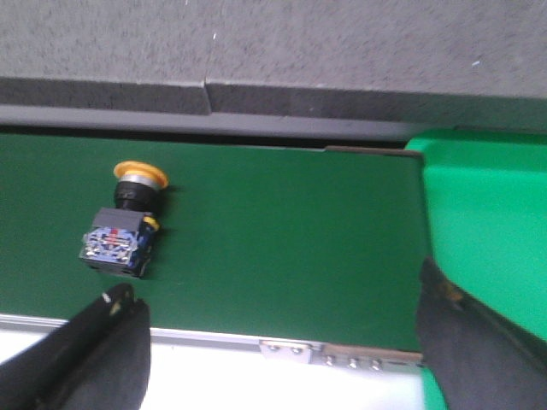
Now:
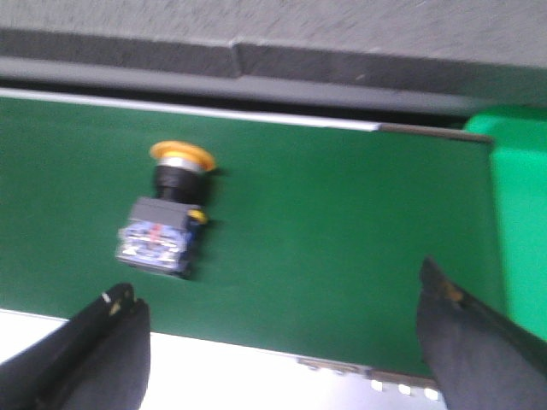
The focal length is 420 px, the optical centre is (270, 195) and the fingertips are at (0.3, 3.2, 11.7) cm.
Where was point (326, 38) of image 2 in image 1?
[281, 77]
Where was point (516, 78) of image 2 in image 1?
[439, 103]
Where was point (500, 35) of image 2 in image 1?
[421, 70]
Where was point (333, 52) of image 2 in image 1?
[287, 88]
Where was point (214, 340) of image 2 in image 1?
[167, 327]
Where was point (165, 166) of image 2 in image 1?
[125, 182]
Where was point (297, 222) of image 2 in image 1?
[245, 228]
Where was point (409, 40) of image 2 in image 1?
[348, 77]
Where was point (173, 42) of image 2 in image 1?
[153, 84]
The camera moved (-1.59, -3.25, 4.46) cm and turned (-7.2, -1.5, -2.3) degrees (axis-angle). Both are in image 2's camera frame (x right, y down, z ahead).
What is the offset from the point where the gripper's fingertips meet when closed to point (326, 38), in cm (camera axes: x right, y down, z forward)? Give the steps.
Match in image 1: (281, 77)
Lens distortion: small
Corrected for the turn = (281, 77) rotated by (7.2, 1.5, 2.3) degrees = (299, 18)
Shift in x = 299 - 326 = -27 px
Pixels from centre = 299 - 270 = 29 px
Depth = (focal length * move right - pixels from centre * move ahead) / shift = (420 * (-1.59) - 29 * 4.46) / (-27) = (-667.8 - 129.34) / (-27) = -797.14 / (-27) = 29.5 cm
Right of the camera = (x - centre x) * depth / focal length = (326 - 270) * 29.5 / 420 = 3.9 cm
Down from the camera = (y - centre y) * depth / focal length = (38 - 195) * 29.5 / 420 = -11.0 cm
From the fingertips = (right, down, depth) - fingertips = (3.9, -11.0, 29.5) - (0.3, 3.2, 11.7) = (3.6, -14.2, 17.8) cm
Between the fingers? no
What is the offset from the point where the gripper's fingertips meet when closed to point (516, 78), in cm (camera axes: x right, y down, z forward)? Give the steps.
Match in image 1: (439, 103)
Lens distortion: small
Corrected for the turn = (439, 103) rotated by (7.2, 1.5, 2.3) degrees = (463, 52)
Shift in x = 463 - 516 = -53 px
Pixels from centre = 463 - 270 = 193 px
Depth = (focal length * move right - pixels from centre * move ahead) / shift = (420 * (-1.59) - 193 * 4.46) / (-53) = (-667.8 - 860.78) / (-53) = -1528.58 / (-53) = 28.8 cm
Right of the camera ≈ 16.6 cm
Down from the camera ≈ -8.0 cm
From the fingertips = (right, down, depth) - fingertips = (16.6, -8.0, 28.8) - (0.3, 3.2, 11.7) = (16.3, -11.2, 17.1) cm
Between the fingers? no
